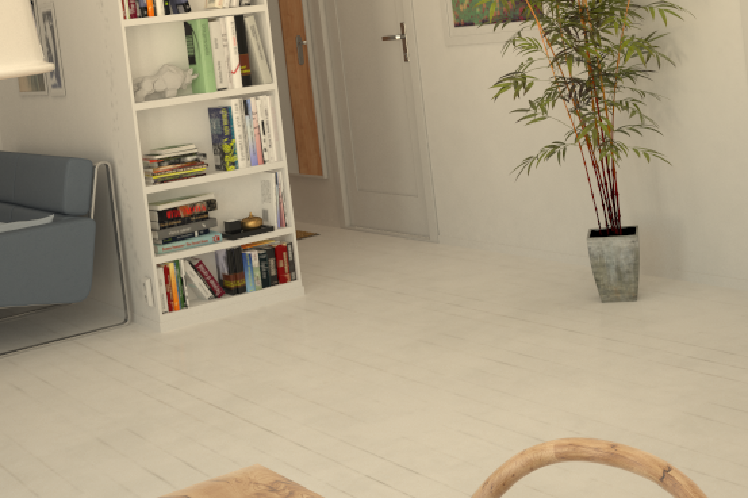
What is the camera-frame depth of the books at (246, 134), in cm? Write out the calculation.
Edges: (241, 99), (249, 165)
True span parallel to the image plane: about 30.2 cm
Apparent span = sqrt((249 - 241)^2 + (165 - 99)^2) = 66 px
Focal length: about 1200 px
Depth = focal length * true span / apparent span = 1200 * 30.2 / 66 = 549.1 cm
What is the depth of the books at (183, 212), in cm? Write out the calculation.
Edges: (150, 216), (216, 203)
True span parallel to the image plane: about 29.7 cm
Apparent span = sqrt((216 - 150)^2 + (216 - 203)^2) = 67 px
Depth = focal length * true span / apparent span = 1200 * 29.7 / 67 = 531.9 cm
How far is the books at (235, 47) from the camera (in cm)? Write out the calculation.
Edges: (232, 16), (242, 85)
True span parallel to the image plane: about 31.7 cm
Apparent span = sqrt((242 - 232)^2 + (85 - 16)^2) = 70 px
Depth = focal length * true span / apparent span = 1200 * 31.7 / 70 = 543.4 cm
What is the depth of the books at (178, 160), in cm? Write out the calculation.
Edges: (143, 162), (206, 157)
True span parallel to the image plane: about 27.9 cm
Apparent span = sqrt((206 - 143)^2 + (162 - 157)^2) = 63 px
Depth = focal length * true span / apparent span = 1200 * 27.9 / 63 = 531.4 cm
